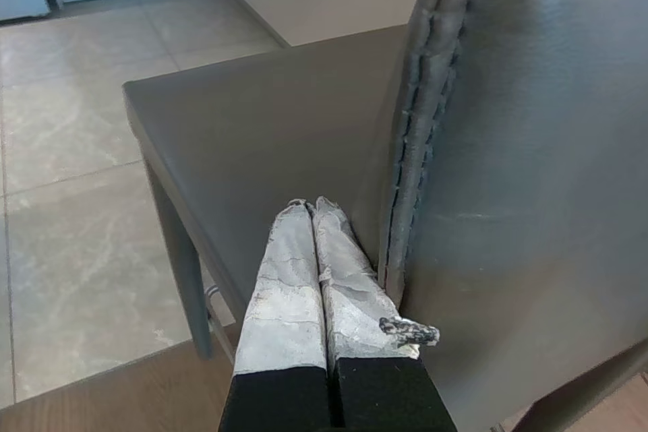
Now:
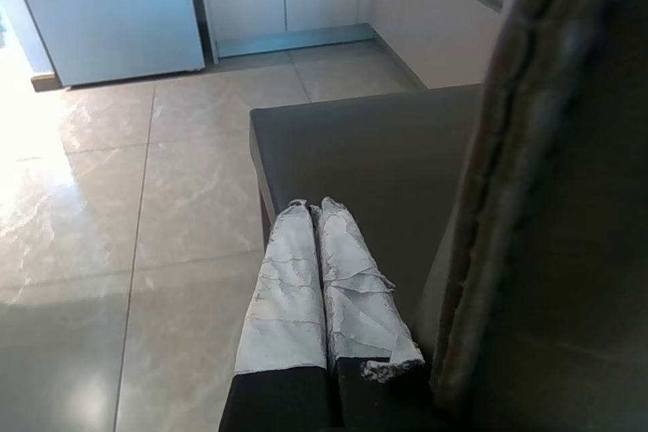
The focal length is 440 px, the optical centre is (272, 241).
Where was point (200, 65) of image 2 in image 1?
[45, 11]
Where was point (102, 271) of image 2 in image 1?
out of view
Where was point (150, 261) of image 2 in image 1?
[22, 185]
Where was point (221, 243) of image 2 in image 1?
[88, 163]
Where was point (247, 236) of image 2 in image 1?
[114, 154]
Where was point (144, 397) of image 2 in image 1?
[34, 289]
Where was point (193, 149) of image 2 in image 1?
[49, 88]
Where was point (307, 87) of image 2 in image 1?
[154, 27]
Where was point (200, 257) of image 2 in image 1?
[70, 176]
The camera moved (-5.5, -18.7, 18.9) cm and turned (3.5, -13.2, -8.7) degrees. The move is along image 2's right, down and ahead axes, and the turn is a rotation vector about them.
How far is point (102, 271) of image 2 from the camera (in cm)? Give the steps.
Same point in image 1: out of view, so can't triangulate
Estimated depth ≈ 100.3 cm
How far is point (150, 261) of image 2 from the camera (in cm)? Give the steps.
Same point in image 1: (22, 185)
Lens distortion: small
Corrected for the turn = (22, 185) rotated by (-3.5, 13.2, 8.7) degrees = (151, 190)
Disparity in y = 190 − 261 = -71 px
Pixels from centre = 190 − 241 = -51 px
Depth = (focal length × move down − pixels from centre × move ahead) / disparity = (440 × (-18.7) − (-51) × 18.9) / (-71) = (-8228 − (-963.9)) / (-71) = -7264.1 / (-71) = 102.3 cm
